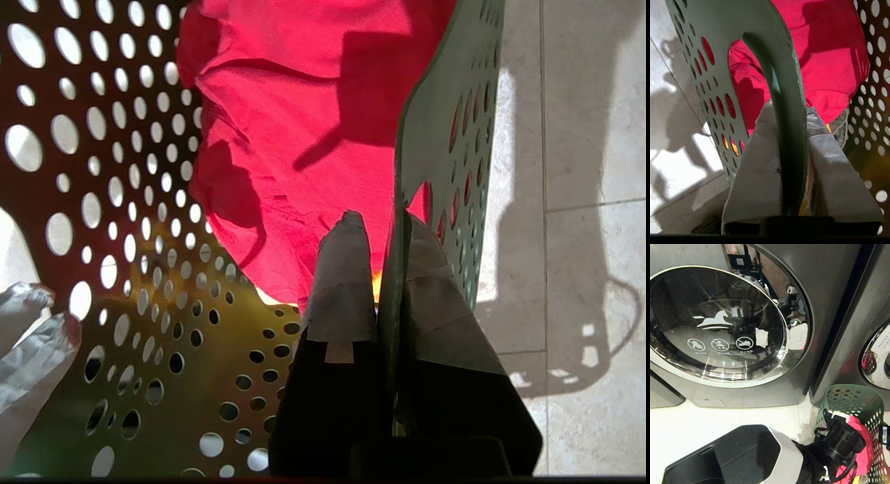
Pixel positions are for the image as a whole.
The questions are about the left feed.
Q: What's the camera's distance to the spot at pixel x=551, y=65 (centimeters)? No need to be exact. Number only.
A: 43
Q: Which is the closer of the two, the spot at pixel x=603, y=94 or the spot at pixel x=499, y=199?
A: spot at pixel x=603, y=94
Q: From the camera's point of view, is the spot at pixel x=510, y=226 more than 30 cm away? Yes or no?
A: yes
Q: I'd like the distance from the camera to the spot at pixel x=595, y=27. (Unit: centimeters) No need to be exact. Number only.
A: 41
